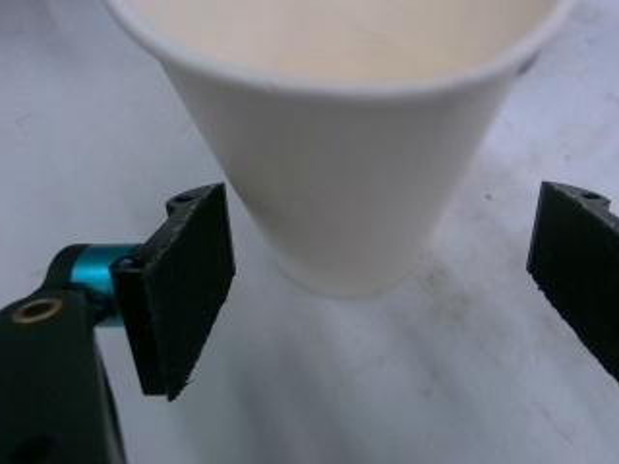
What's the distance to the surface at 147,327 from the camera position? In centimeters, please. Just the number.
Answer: 7.2
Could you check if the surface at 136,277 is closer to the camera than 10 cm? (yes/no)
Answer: yes
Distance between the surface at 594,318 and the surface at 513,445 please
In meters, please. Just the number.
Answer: 0.045
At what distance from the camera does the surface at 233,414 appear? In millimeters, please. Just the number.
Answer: 114
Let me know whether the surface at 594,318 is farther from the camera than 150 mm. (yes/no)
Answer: no
